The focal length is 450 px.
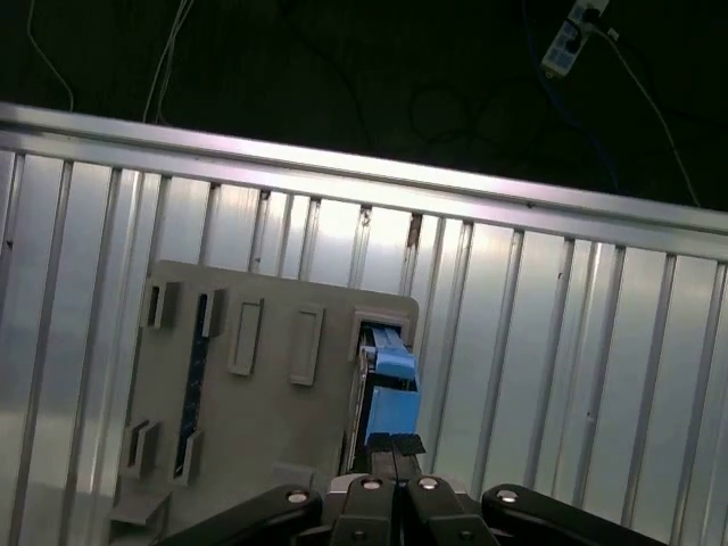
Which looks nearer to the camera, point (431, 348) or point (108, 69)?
point (431, 348)

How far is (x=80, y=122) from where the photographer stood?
0.353m

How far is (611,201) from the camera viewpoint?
345 mm

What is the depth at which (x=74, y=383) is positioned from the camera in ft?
1.167

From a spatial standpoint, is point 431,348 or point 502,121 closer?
point 431,348

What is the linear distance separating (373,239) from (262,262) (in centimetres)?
8.9

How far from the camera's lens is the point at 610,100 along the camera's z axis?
3.820 ft

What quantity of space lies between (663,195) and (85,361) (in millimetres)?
1328

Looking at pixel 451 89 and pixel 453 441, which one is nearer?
pixel 453 441

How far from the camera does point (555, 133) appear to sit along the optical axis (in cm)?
116.9

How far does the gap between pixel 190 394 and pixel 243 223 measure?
134 millimetres

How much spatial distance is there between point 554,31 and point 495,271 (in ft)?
3.636

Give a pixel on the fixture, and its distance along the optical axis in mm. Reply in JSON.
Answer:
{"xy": [261, 398], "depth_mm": 345}

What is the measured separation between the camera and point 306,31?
1185 mm

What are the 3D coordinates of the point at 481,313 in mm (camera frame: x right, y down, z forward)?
(93, 26, 351)

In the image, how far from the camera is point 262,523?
0.310 feet

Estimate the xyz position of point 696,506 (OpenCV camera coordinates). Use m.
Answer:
(0.261, 0.177, 0.348)

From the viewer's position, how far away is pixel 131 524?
1.084 feet
